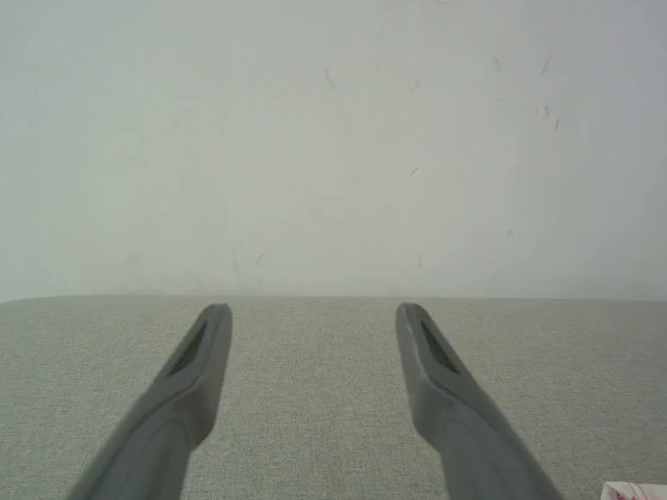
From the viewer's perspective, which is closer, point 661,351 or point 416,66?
point 661,351

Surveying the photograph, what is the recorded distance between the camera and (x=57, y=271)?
0.557 meters

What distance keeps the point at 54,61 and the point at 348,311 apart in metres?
0.419

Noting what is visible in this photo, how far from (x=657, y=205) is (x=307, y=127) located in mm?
506

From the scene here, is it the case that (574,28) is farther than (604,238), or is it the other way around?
(604,238)

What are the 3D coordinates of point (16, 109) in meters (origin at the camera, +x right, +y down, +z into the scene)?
(-0.360, -0.160, 0.472)

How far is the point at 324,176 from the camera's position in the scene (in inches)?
21.21

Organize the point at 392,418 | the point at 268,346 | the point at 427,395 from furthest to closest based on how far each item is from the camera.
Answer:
the point at 268,346, the point at 392,418, the point at 427,395

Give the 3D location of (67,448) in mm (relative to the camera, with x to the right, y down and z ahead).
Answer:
(-167, 125, 259)

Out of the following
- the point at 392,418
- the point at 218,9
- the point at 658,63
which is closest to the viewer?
the point at 392,418

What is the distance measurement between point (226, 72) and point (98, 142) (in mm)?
173

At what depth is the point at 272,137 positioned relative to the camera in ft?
1.682

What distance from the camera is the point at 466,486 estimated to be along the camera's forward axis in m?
0.066

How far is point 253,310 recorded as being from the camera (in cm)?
41.4

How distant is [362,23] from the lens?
473mm

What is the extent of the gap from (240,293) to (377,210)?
0.222 meters

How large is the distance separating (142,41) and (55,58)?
97 mm

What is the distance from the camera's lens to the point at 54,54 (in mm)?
453

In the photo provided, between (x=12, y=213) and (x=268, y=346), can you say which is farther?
(x=12, y=213)

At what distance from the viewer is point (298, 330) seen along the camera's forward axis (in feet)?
1.269

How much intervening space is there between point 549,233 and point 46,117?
2.160 ft

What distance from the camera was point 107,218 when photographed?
0.533 m

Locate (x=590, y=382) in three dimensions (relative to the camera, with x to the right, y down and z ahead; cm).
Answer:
(21.0, 10.9, 34.6)
